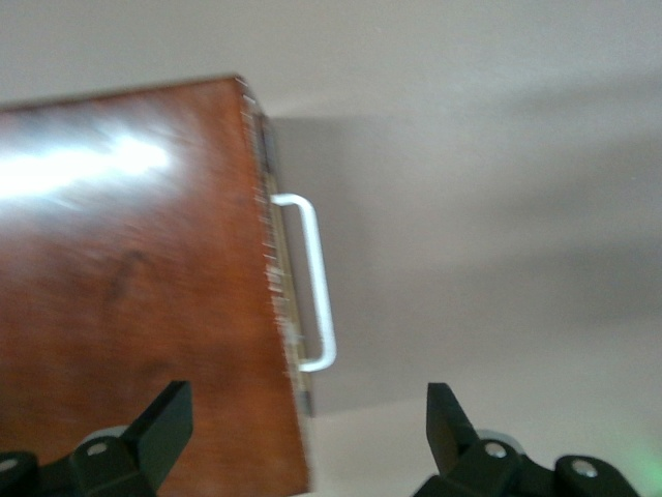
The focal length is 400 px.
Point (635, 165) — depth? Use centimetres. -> 52.7cm
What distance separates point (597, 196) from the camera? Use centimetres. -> 53.2cm
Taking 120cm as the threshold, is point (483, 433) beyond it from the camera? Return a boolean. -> false
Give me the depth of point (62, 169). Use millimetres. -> 282mm
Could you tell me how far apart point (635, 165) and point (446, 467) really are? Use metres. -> 0.574m
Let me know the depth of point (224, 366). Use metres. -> 0.316m
